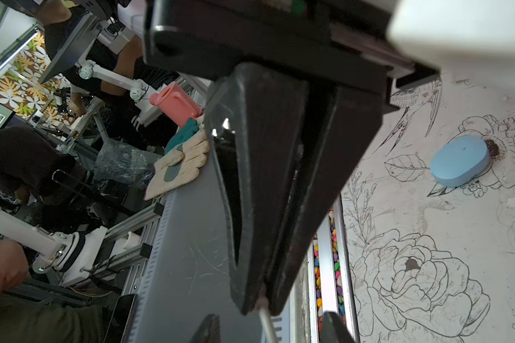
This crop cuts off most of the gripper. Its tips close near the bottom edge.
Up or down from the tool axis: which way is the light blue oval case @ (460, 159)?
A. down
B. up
A. down

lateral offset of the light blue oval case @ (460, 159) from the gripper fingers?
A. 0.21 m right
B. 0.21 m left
A. 0.21 m right

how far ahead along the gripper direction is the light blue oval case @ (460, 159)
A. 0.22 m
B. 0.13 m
A. 0.22 m

